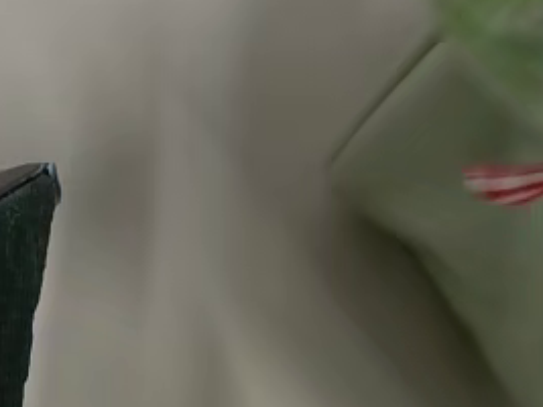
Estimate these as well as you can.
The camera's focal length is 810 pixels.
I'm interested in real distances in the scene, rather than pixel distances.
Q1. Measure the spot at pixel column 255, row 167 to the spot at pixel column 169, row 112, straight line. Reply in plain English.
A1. As the crow flies, the spot at pixel column 255, row 167 to the spot at pixel column 169, row 112 is 2.2 cm.

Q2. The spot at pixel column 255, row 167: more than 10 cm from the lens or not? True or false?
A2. True.

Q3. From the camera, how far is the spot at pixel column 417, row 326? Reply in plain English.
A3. Looking through the camera, the spot at pixel column 417, row 326 is about 17.0 cm away.

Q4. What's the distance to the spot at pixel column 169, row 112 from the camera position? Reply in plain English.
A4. The range from the camera to the spot at pixel column 169, row 112 is 17.5 cm.

